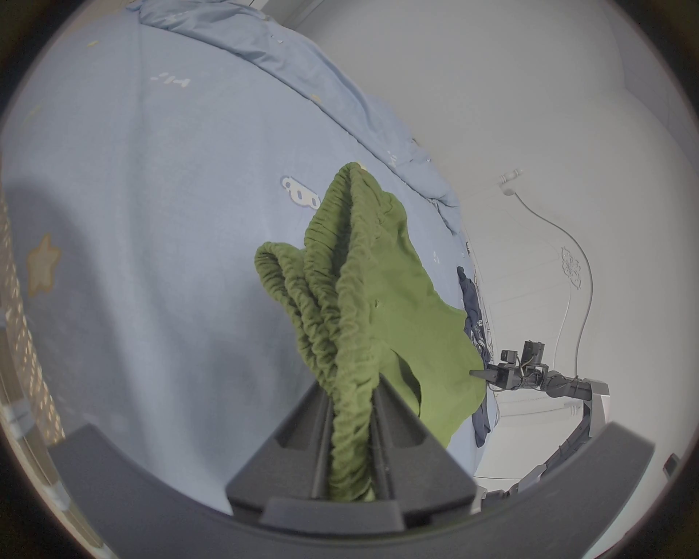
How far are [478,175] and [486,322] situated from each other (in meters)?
1.032

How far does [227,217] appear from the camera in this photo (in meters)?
0.125

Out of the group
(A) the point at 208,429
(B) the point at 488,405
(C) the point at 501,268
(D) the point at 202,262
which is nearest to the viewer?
(A) the point at 208,429

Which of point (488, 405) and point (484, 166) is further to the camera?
point (484, 166)

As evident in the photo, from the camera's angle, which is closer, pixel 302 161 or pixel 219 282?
pixel 219 282

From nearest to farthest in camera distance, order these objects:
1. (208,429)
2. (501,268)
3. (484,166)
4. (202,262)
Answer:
(208,429) < (202,262) < (501,268) < (484,166)

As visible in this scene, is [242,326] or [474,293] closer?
[242,326]

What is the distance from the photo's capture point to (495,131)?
97.6cm

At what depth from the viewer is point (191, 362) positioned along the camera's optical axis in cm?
8.3

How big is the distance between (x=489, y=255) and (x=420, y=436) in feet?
4.039

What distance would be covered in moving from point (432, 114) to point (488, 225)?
92.1 centimetres

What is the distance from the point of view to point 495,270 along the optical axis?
0.909 m

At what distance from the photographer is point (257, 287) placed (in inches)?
5.10

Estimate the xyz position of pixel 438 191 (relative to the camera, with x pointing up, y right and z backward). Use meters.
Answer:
(0.346, 0.352, -0.657)

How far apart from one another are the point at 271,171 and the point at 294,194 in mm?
34

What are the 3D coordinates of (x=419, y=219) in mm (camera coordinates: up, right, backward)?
(161, 191, -480)

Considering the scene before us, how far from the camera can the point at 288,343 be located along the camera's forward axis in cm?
13.4

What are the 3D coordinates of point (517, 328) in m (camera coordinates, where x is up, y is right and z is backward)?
(-0.251, 0.867, -0.751)

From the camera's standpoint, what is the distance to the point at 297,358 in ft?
0.440

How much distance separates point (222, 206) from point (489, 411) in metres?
1.054

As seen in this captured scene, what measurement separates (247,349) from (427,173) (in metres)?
0.706

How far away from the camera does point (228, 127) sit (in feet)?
0.462

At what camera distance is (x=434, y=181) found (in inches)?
24.18
